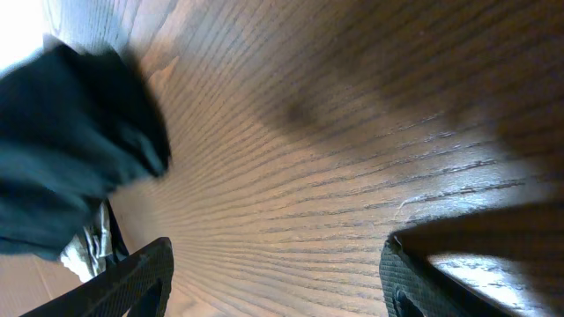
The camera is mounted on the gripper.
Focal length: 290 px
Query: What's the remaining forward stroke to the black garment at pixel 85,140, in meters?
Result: 0.111 meters
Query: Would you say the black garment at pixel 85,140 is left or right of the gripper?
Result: left
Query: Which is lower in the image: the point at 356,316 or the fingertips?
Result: the point at 356,316
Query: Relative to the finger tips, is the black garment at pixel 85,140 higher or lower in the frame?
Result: higher
